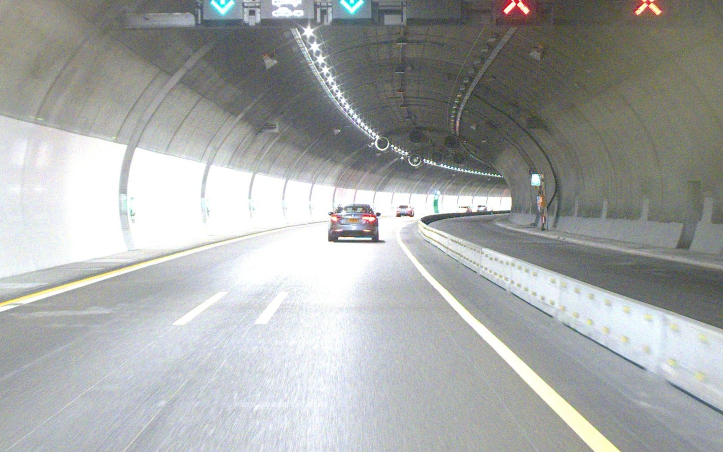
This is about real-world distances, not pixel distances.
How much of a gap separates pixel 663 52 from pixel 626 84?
26.5ft

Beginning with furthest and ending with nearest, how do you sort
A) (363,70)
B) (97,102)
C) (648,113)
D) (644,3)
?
(363,70) > (648,113) > (97,102) > (644,3)

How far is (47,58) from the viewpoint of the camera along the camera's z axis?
2819cm

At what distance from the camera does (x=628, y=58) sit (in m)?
47.0

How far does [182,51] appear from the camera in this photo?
39757 mm

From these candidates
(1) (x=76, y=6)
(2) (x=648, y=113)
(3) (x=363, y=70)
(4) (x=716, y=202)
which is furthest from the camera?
(3) (x=363, y=70)

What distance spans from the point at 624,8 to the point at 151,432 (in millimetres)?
23273

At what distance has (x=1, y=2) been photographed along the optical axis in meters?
23.5

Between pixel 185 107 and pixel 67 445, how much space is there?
127 ft

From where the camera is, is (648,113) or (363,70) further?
(363,70)

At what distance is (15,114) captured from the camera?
28.1 m

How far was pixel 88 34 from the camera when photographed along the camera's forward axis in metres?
29.9

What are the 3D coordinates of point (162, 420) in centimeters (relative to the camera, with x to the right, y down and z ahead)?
(-135, 131, 1035)

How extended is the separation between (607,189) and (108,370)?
182ft

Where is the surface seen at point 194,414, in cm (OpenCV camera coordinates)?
(-118, 133, 1078)

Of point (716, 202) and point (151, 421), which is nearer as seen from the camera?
point (151, 421)

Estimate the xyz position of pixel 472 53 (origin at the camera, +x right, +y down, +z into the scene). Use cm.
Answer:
(481, -743, 6607)

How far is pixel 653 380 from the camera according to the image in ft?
42.3

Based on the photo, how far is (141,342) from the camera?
628 inches

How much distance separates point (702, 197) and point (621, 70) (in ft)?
17.5

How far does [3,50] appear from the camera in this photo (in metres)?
25.3

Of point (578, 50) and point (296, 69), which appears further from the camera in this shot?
point (296, 69)

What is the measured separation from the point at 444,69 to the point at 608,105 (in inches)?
795
